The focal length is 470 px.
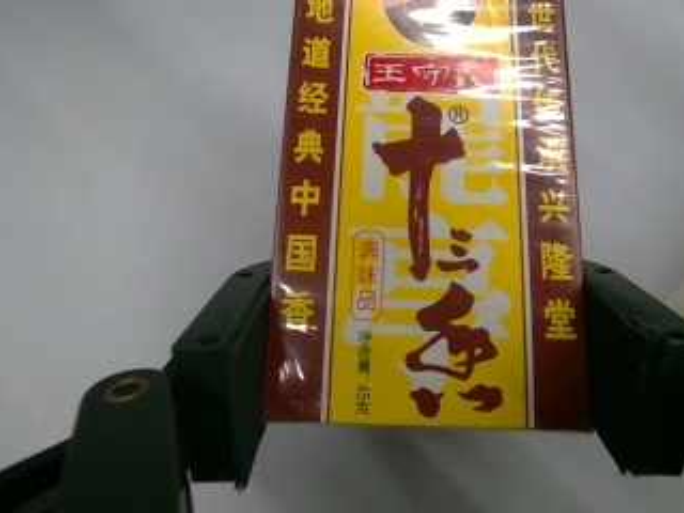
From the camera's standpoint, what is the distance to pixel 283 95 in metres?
0.191

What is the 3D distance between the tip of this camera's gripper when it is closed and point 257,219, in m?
0.076

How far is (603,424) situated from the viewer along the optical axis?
6.9 centimetres

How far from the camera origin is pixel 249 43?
202 mm

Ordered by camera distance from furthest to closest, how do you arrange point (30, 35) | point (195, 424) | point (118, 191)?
point (30, 35)
point (118, 191)
point (195, 424)

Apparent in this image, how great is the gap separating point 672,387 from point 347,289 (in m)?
0.049

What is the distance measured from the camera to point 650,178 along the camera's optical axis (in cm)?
18.1

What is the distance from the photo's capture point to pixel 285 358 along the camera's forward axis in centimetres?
7.6

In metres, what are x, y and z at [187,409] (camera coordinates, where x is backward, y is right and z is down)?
(-0.065, -0.021, 0.021)

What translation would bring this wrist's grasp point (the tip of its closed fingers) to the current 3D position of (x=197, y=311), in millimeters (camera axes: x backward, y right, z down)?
(-41, -64, 11)

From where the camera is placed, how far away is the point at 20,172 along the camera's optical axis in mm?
171

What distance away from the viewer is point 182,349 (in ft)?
0.207

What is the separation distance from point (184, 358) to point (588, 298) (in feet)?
0.204

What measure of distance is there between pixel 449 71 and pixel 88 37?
177 mm

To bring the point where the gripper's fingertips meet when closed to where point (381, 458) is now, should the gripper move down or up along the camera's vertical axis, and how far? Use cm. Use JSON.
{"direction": "down", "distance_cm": 5.3}

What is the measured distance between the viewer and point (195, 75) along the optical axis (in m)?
0.193

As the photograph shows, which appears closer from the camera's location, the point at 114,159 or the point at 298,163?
the point at 298,163

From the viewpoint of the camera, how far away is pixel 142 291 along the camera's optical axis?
0.155 m

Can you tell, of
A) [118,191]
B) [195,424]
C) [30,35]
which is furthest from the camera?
[30,35]

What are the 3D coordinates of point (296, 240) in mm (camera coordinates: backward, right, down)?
(-80, -8, -3)

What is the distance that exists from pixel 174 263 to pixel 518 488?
12.9 cm

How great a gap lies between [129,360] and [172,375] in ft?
0.302

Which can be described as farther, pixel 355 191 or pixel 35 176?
pixel 35 176

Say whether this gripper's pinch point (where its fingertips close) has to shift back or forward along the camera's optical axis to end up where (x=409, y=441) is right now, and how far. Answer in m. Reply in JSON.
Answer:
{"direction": "forward", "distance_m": 0.027}

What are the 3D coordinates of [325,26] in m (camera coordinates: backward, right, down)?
(-0.089, -0.003, -0.044)

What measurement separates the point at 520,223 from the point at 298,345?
0.042 metres

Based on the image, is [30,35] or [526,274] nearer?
[526,274]
